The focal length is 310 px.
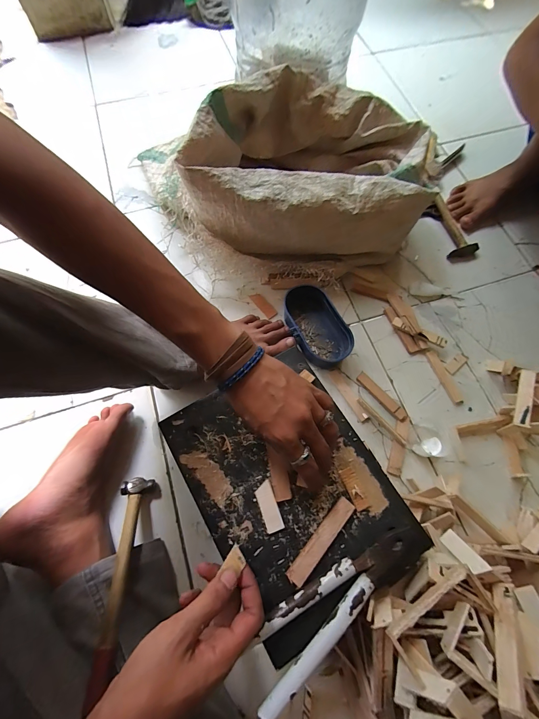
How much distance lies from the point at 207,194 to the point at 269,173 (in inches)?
4.26

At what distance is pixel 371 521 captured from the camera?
34.2 centimetres

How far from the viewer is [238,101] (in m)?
0.460

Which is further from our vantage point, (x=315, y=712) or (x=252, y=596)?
(x=315, y=712)

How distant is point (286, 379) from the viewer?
0.991 feet

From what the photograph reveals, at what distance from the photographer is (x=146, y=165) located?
684 millimetres

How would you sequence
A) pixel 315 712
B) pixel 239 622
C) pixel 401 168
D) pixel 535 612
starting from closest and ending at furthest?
1. pixel 239 622
2. pixel 535 612
3. pixel 315 712
4. pixel 401 168

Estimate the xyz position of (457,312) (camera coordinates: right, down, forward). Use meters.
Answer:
(0.363, -0.091, 0.592)

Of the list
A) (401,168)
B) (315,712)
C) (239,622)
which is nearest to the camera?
(239,622)

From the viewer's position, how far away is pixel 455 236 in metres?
0.637

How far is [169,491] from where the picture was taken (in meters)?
0.473

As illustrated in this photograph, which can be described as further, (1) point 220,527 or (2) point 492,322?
(2) point 492,322

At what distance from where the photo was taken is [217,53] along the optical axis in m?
0.965

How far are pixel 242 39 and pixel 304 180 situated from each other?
32.6cm

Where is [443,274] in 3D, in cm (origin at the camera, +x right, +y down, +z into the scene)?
(35.2, -17.2, 62.2)

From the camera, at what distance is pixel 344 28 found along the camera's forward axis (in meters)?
0.505

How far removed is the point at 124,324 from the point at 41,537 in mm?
308

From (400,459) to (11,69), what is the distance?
1537 millimetres

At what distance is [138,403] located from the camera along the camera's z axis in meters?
0.522

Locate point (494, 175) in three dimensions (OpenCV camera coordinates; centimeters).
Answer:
(47.5, -38.8, 64.8)

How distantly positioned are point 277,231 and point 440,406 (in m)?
0.403

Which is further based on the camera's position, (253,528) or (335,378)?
(335,378)

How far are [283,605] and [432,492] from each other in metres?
0.257
